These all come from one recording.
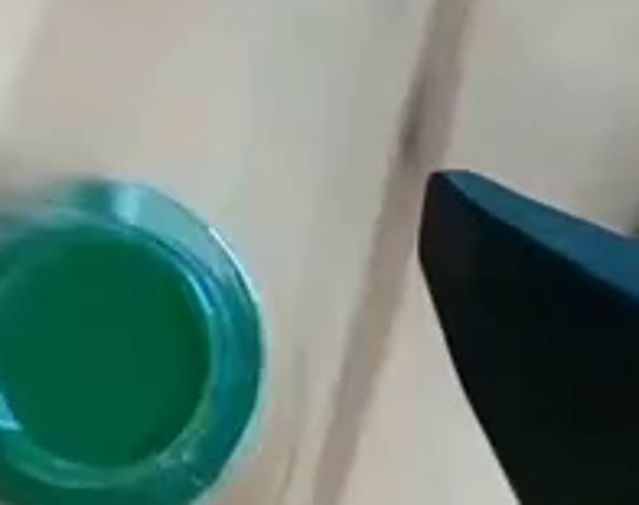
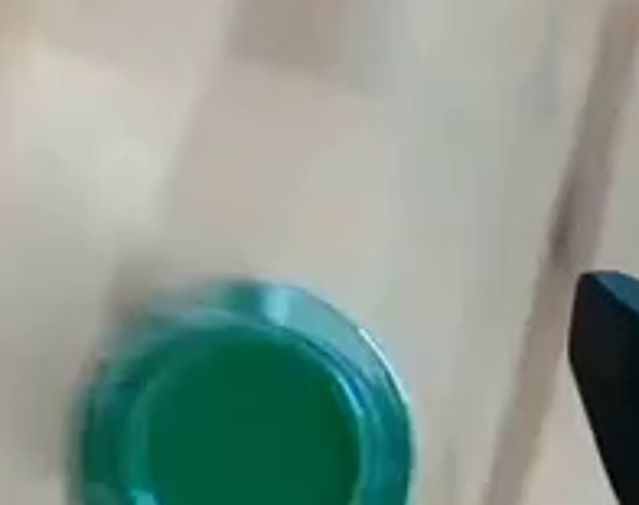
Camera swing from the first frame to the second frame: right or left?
left

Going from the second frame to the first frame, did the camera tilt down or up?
down

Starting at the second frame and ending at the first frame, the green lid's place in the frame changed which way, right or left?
left

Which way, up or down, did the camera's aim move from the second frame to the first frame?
down

